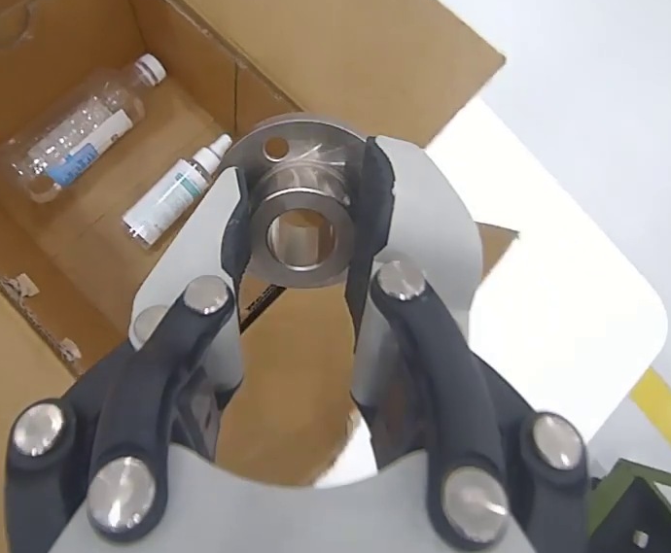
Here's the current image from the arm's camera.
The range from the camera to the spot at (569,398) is 0.526 m.
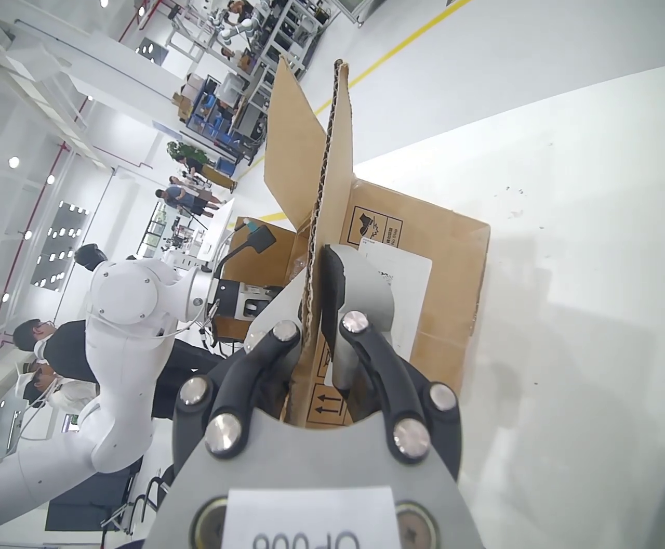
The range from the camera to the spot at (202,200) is 5.074 m.
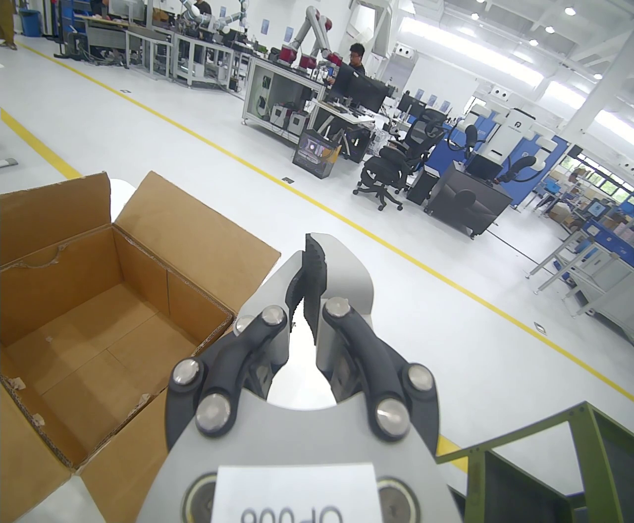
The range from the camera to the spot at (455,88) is 4.787 m.
